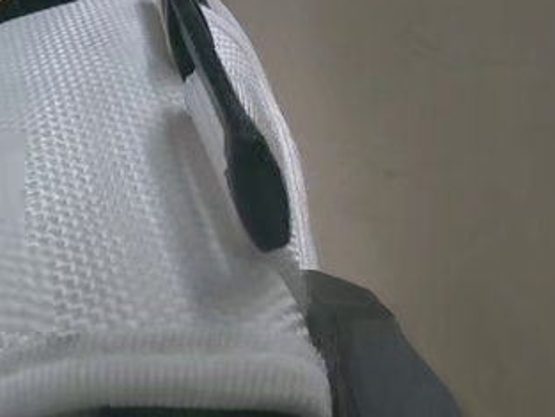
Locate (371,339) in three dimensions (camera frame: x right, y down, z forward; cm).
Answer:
(1.0, 1.3, 7.1)

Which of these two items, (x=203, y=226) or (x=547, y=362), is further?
(x=547, y=362)

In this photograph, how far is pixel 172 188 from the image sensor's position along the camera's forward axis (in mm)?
78

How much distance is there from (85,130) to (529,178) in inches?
3.07

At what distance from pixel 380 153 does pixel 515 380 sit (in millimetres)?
51

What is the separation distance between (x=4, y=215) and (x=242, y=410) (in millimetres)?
37

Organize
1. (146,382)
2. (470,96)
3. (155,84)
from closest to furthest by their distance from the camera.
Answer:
(146,382) < (155,84) < (470,96)

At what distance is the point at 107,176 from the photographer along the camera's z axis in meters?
0.08

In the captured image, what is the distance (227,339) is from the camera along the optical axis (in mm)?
64

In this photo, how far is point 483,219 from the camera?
12.5 centimetres

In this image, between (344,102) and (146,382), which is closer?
(146,382)

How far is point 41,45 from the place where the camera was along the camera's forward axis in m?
0.11

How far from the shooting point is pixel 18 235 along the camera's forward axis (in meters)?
0.07

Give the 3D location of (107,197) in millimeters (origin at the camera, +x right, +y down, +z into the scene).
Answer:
(-19, -1, 77)

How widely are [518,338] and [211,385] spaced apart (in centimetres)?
6.6

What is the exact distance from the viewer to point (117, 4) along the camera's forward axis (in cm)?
12.1

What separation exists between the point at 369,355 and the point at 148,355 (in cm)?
2.2

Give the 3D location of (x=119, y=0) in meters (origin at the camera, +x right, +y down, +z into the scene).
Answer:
(-0.027, -0.036, 0.122)

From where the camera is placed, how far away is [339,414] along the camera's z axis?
0.06m

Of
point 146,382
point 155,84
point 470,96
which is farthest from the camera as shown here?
point 470,96

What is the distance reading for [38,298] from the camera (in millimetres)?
67

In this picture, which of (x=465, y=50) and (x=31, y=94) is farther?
(x=465, y=50)
